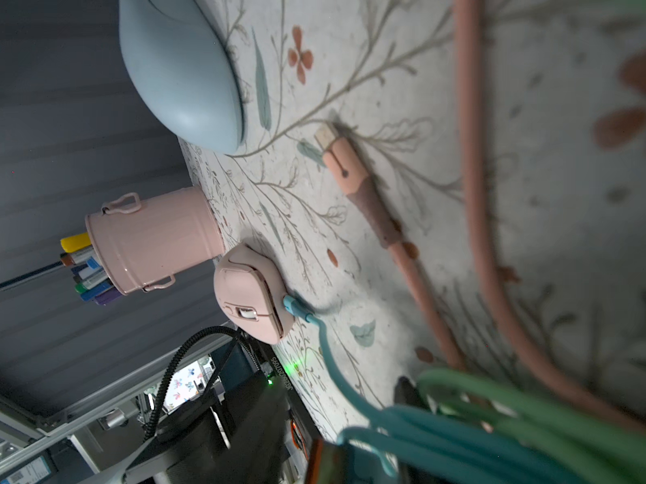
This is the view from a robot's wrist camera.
### How far are the tips of the gripper jaws from the light blue mouse, in inches? Tell me briefly.
I estimate 6 inches.

